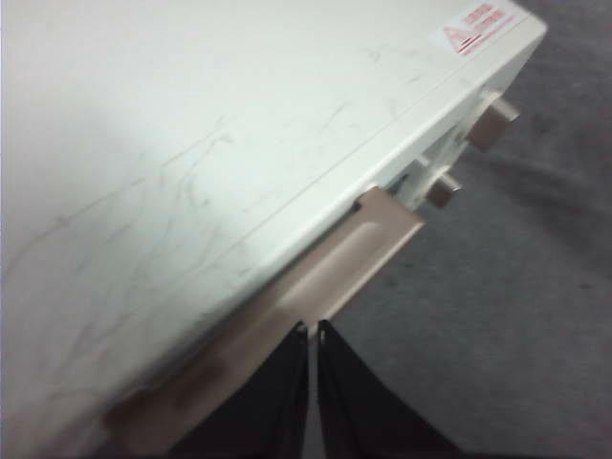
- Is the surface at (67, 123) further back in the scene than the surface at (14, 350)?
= yes
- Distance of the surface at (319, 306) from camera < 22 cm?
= yes
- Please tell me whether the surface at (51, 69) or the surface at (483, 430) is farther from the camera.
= surface at (483, 430)
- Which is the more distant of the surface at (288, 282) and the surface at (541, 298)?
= surface at (541, 298)
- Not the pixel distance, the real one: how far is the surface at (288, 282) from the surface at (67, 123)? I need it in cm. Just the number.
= 10.2
